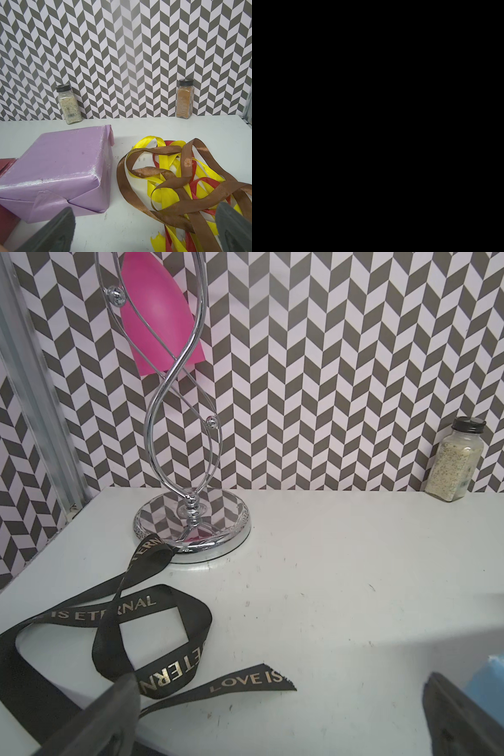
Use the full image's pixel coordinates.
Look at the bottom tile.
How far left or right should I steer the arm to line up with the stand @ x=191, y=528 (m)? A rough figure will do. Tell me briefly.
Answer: Estimate: 0.08m left.
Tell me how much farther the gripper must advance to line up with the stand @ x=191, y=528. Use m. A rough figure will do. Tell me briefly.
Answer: Looks like 0.24m.
